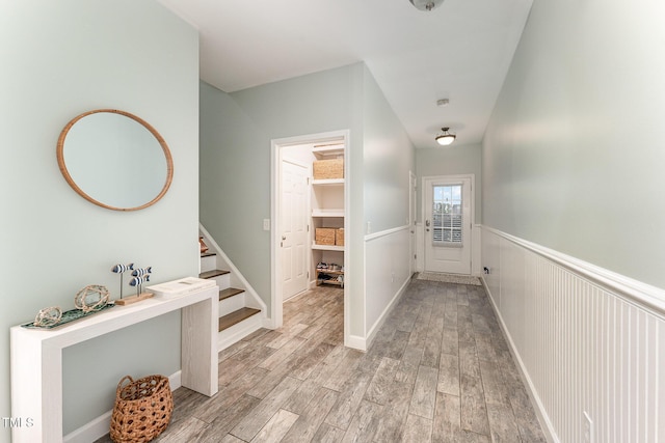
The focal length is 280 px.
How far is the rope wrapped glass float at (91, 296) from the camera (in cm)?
142.2
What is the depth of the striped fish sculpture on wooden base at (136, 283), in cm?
158.6
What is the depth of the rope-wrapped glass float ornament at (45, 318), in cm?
121.8
